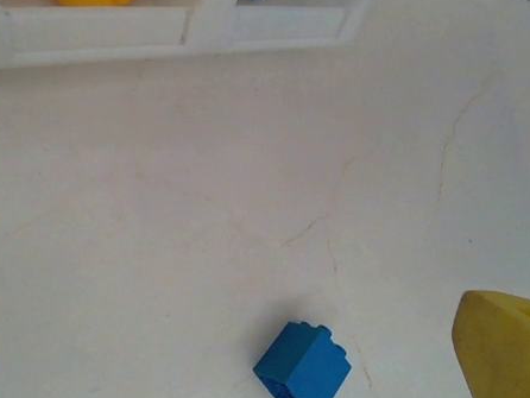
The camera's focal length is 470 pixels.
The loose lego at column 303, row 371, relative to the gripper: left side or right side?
right
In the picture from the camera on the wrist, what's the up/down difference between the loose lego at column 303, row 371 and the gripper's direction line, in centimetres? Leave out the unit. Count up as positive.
-15.2
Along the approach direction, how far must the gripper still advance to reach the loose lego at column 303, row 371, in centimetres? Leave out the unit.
10.7
